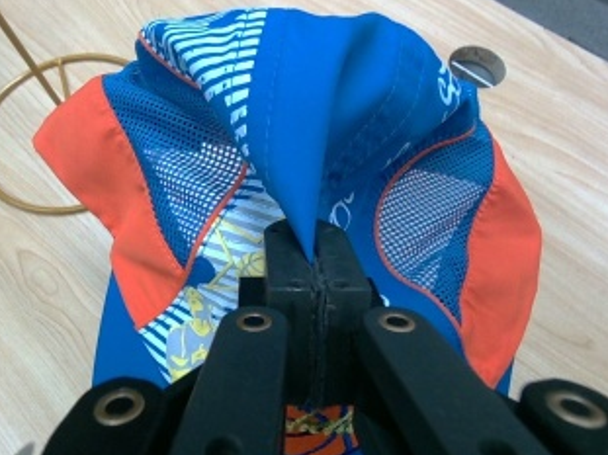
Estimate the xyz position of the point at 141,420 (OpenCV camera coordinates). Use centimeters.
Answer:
(-2.1, 2.5, 5.2)

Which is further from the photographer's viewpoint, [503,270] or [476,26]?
[476,26]

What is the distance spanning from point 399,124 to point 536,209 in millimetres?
265

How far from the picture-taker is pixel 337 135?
0.375 feet

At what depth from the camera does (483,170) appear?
0.462 ft

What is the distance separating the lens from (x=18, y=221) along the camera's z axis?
29.8cm

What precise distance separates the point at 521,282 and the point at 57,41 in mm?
419

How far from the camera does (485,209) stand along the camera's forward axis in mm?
142

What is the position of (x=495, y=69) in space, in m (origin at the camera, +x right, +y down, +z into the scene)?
(0.167, -0.139, 0.388)

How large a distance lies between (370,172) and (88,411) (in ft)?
0.34

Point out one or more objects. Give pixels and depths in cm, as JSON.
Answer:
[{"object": "crown", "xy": [321, 110], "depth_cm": 10.0}]

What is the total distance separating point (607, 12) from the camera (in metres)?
1.31

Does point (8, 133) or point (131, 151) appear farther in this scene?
point (8, 133)

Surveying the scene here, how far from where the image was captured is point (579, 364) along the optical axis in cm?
29.9

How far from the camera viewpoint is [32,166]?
318 millimetres

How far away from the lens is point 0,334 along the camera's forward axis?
26.5 centimetres

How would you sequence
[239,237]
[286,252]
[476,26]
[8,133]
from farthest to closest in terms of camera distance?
[476,26] → [8,133] → [239,237] → [286,252]

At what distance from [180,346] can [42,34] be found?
389mm
